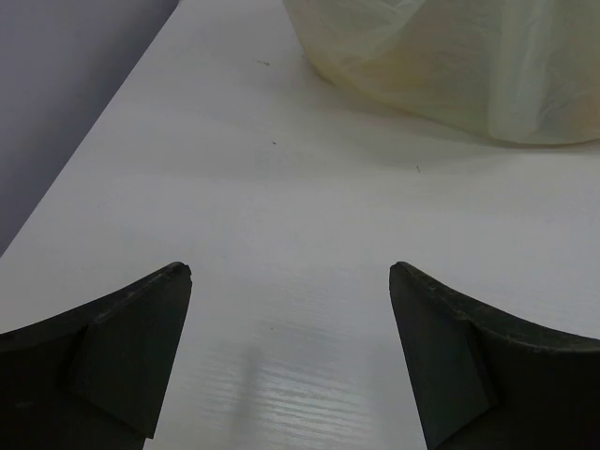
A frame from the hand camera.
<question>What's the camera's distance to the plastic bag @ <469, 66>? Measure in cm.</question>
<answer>24.4 centimeters</answer>
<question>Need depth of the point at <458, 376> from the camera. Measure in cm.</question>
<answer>8.8 centimeters</answer>
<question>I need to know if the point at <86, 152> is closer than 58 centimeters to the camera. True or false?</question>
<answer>true</answer>
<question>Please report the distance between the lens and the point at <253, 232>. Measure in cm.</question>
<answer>26.0 centimeters</answer>
